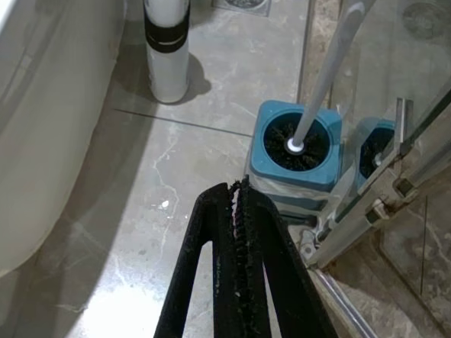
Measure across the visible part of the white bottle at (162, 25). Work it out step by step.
True size ≈ 5.5 cm
Edges: (145, 25), (188, 26)
Apparent size = √((188 − 145)² + (26 − 25)²) = 43 px
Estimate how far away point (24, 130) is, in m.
0.534
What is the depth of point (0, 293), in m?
0.692
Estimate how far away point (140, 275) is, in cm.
70.1
